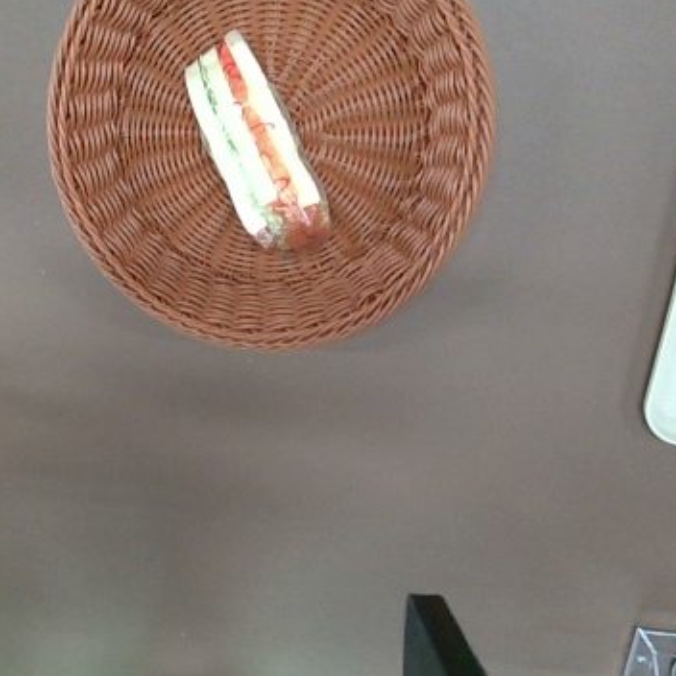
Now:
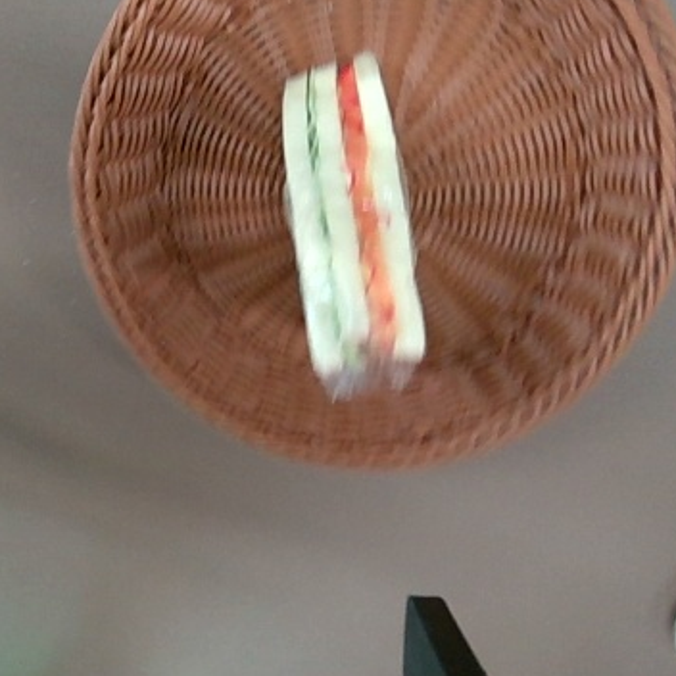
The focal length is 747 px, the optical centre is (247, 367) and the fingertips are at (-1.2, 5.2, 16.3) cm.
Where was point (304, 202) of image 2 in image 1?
[214, 134]
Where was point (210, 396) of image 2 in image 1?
[201, 317]
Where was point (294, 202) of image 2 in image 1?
[208, 138]
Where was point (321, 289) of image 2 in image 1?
[239, 184]
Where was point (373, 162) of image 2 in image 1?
[253, 92]
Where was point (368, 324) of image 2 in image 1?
[275, 192]
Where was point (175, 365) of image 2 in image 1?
[170, 303]
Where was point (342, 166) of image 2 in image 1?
[233, 102]
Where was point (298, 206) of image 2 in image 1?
[211, 138]
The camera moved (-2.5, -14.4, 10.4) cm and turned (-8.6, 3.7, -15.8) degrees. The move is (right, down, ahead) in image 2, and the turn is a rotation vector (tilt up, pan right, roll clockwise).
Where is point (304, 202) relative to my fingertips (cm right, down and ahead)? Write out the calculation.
In image 1: (214, 134)
Lens distortion: small
Without the rotation = (214, 134) rotated by (8.6, -3.7, 15.8) degrees = (248, -2)
Parallax in y = -2 − 202 = -204 px
Pixels from centre = -2 − 367 = -369 px
Depth = (focal length × move down − pixels from centre × move ahead) / parallax = (747 × (-14.4) − (-369) × 10.4) / (-204) = (-10756.8 − (-3837.6)) / (-204) = -6919.2 / (-204) = 33.9 cm
Right of the camera = (x − centre x) × depth / focal length = (304 − 247) × 33.9 / 747 = 2.6 cm
Down from the camera = (y − centre y) × depth / focal length = (202 − 367) × 33.9 / 747 = -7.5 cm
Offset = (right, down, depth) − fingertips = (2.6, -7.5, 33.9) − (-1.2, 5.2, 16.3) = (3.8, -12.7, 17.6) cm
Between the fingers? no
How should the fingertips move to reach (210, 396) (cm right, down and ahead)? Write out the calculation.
In image 1: (201, 317)
Lens distortion: small
Without the rotation = (201, 317) rotated by (8.6, -3.7, 15.8) degrees = (183, 185)
Parallax in y = 185 − 396 = -211 px
Pixels from centre = 185 − 367 = -182 px
Depth = (focal length × move down − pixels from centre × move ahead) / parallax = (747 × (-14.4) − (-182) × 10.4) / (-211) = (-10756.8 − (-1892.8)) / (-211) = -8864 / (-211) = 42.0 cm
Right of the camera = (x − centre x) × depth / focal length = (210 − 247) × 42.0 / 747 = -2.1 cm
Down from the camera = (y − centre y) × depth / focal length = (396 − 367) × 42.0 / 747 = 1.6 cm
Offset = (right, down, depth) − fingertips = (-2.1, 1.6, 42.0) − (-1.2, 5.2, 16.3) = (-0.9, -3.6, 25.7) cm
Between the fingers? no
